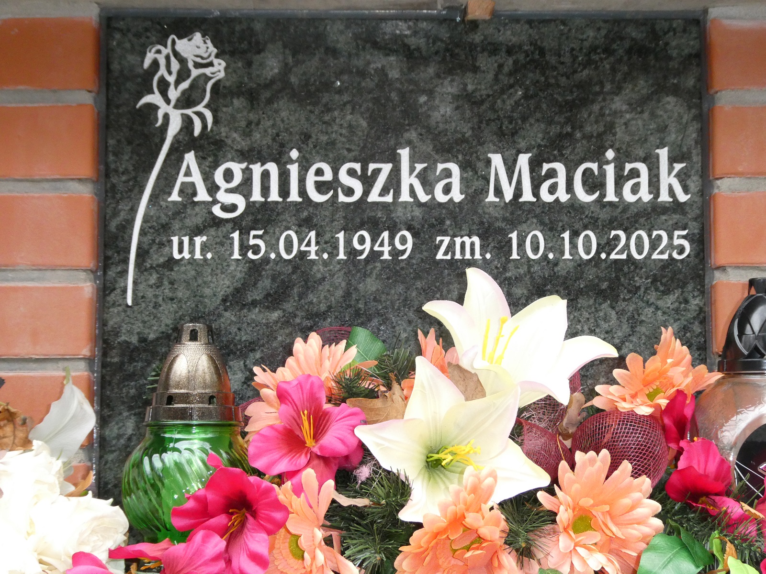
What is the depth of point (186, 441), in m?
1.103
